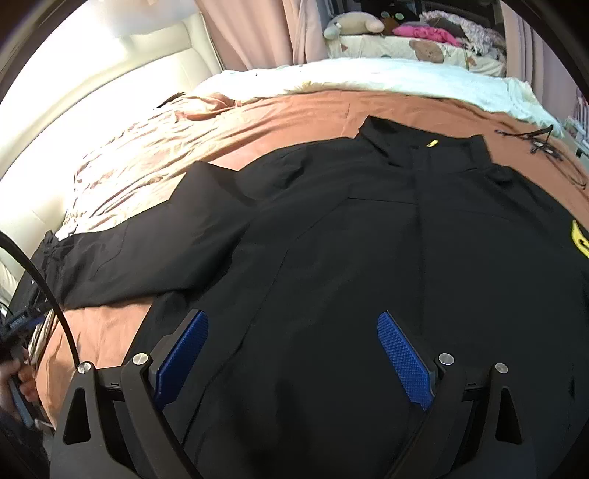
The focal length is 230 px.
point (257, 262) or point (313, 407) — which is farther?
point (257, 262)

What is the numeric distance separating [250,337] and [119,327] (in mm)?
254

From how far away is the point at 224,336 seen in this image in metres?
0.26

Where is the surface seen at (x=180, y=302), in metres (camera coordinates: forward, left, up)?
(0.308, 0.166, -0.087)

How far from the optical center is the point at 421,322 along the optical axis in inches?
8.94

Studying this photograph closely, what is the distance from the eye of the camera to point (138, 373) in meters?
0.06

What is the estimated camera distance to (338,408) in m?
0.19

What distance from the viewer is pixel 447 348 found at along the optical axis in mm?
198

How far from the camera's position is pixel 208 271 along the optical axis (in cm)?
33.9

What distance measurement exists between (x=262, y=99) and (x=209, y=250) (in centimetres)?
86.7

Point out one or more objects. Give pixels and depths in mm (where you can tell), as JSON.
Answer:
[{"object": "white blanket", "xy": [368, 77], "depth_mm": 816}, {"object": "cream padded headboard", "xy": [110, 85]}, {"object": "black cord", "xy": [533, 138]}, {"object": "large black jacket", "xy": [350, 240]}, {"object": "yellow emblem", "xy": [579, 240]}]

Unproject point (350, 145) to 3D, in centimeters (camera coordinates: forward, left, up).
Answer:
(50.7, -13.7, 23.3)

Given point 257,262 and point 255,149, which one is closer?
point 257,262

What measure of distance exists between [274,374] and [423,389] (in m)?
0.20

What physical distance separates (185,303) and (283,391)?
18.9 cm

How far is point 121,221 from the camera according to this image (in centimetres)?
52.3

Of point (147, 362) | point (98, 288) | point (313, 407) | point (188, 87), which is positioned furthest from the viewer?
point (188, 87)

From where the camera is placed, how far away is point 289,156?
0.51 m
